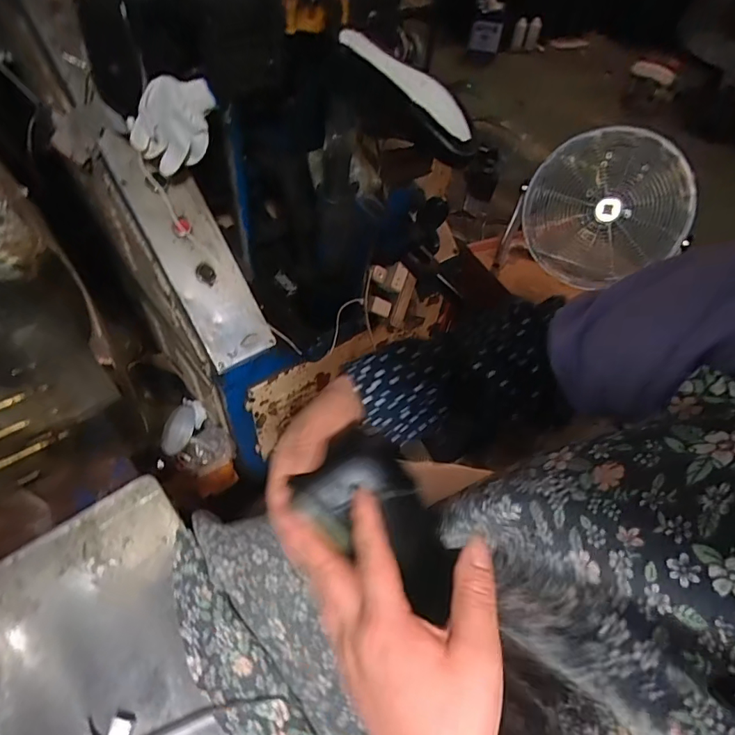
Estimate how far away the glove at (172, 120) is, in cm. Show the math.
Edges: (168, 75), (168, 177)
Actual span ~ 15.5 cm
Apparent span = 177 - 75 = 102 px
Focal length ~ 470 px
Depth = focal length * actual span / apparent span = 470 * 15.5 / 102 = 71.4 cm
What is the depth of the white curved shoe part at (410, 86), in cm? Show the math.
Edges: (344, 29), (471, 137)
Actual span ~ 22.7 cm
Apparent span = sqrt((471 - 344)**2 + (137 - 29)**2) = 167 px
Depth = focal length * actual span / apparent span = 470 * 22.7 / 167 = 63.9 cm
